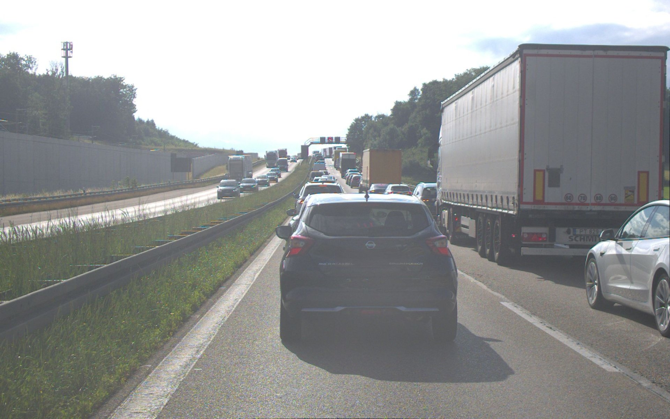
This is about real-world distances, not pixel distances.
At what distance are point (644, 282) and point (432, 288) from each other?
11.2 feet

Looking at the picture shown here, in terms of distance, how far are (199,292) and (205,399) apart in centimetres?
685

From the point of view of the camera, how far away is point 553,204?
20.7m

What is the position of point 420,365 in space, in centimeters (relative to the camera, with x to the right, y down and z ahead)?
(76, 139, 1046)

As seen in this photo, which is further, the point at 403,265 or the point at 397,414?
the point at 403,265

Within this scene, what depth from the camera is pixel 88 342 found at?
29.0ft

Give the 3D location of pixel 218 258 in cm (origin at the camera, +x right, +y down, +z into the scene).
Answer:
(-191, 89, 2005)

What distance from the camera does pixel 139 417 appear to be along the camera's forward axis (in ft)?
26.1

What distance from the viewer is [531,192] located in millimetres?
20776

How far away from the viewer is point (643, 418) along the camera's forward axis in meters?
7.96

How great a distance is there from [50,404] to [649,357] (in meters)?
5.93

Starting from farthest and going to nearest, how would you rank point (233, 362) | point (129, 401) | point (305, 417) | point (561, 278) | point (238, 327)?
point (561, 278), point (238, 327), point (233, 362), point (129, 401), point (305, 417)

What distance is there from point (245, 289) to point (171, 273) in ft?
5.81

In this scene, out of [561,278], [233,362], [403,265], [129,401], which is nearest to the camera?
[129,401]

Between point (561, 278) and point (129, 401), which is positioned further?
point (561, 278)

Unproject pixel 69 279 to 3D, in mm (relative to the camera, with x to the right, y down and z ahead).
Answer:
(-2224, 623, 10118)

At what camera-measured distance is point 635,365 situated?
34.3ft

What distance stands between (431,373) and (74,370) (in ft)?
10.1

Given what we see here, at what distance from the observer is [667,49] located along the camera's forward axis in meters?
20.7

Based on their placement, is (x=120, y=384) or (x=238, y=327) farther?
(x=238, y=327)

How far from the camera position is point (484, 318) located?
1397 centimetres

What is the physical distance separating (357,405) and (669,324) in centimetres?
517

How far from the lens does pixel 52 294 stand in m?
9.11
